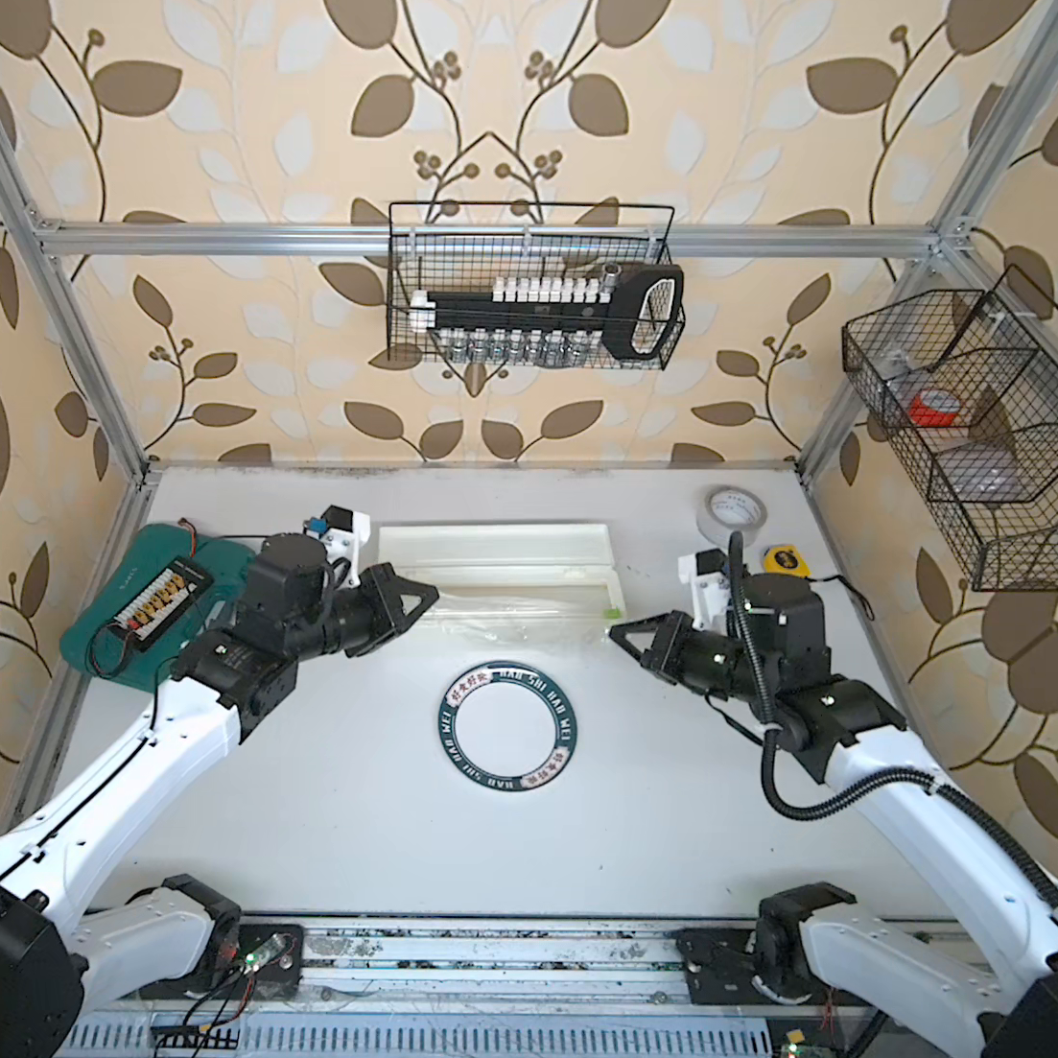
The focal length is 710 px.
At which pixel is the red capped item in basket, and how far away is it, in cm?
(928, 407), 82.1 cm
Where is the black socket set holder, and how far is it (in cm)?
(631, 314), 85.8 cm
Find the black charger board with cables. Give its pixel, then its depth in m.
(148, 615), 0.962 m
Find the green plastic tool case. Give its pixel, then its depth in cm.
(92, 645), 93.7 cm
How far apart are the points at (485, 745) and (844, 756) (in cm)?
45.2
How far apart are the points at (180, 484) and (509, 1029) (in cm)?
92.8
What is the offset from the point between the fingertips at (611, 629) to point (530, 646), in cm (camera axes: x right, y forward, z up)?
-8.8, 2.1, -2.3
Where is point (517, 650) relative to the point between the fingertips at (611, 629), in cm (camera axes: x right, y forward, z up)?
-10.4, 1.5, -2.6
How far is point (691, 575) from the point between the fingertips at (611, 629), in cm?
11.0
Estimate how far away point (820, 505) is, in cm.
123.2
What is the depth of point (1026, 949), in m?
0.42
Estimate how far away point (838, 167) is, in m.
0.88
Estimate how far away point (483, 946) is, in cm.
77.0
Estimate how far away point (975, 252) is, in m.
0.89
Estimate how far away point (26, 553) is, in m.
0.96
